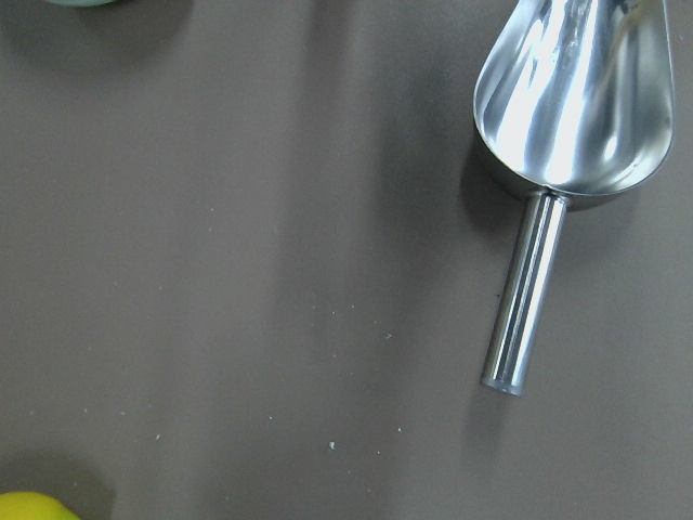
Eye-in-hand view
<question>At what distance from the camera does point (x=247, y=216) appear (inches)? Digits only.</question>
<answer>11.6</answer>
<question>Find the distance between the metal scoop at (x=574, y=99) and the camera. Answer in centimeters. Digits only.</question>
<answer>26.8</answer>
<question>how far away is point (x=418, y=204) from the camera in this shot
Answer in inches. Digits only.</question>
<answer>11.3</answer>
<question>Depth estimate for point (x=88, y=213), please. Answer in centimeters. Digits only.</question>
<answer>30.3</answer>
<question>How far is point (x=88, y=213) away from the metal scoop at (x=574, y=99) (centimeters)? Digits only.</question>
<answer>28.7</answer>
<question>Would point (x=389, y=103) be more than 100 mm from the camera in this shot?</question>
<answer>Yes.</answer>
